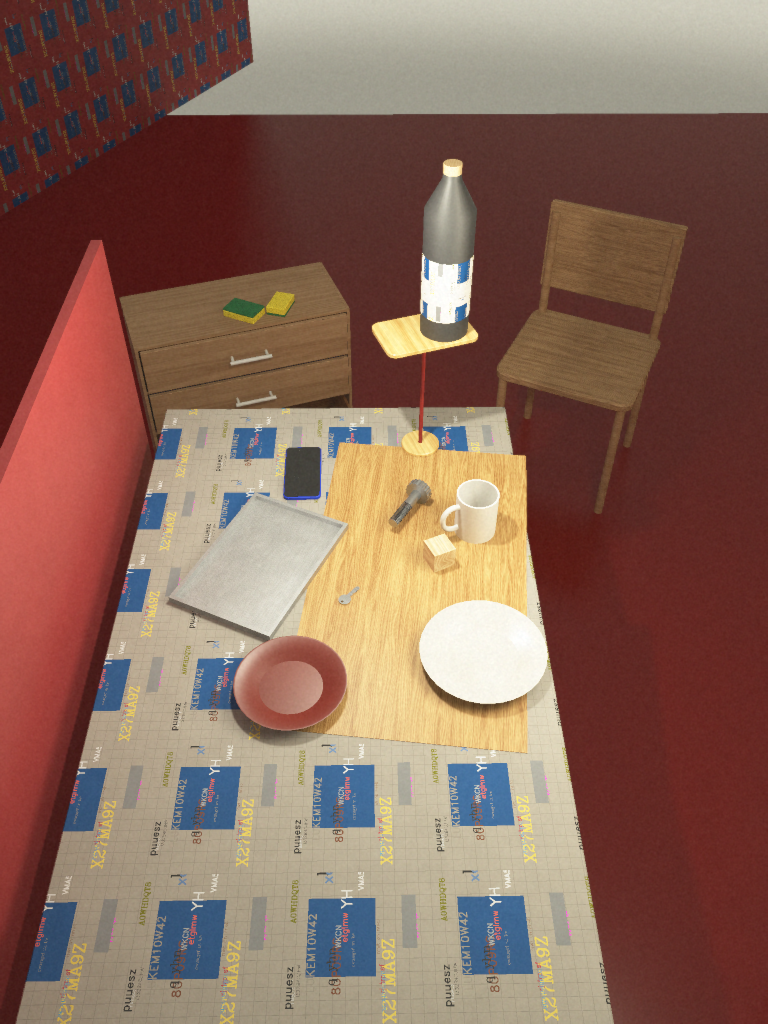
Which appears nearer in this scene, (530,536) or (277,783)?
(277,783)

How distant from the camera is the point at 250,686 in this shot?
1.442 m

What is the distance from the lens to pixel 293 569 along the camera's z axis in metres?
1.627

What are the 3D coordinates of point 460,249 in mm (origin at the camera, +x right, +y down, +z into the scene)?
(128, -438, 1532)

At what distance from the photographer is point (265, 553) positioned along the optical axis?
1.654 m

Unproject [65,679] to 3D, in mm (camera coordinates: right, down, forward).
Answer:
(-511, 269, 1474)

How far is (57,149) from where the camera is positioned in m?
4.794

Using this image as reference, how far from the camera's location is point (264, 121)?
5438mm

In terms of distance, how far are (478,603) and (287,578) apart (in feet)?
1.105

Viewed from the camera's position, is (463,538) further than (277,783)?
Yes

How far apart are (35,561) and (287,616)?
418 mm

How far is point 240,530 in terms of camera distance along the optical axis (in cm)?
169.5

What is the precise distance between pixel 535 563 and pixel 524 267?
72.93 inches

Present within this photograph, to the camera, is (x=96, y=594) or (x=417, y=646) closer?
(x=417, y=646)

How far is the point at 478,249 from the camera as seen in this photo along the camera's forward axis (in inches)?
171.53

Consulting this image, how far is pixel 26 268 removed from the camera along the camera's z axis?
13.842 feet

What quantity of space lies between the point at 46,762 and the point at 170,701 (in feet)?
0.656

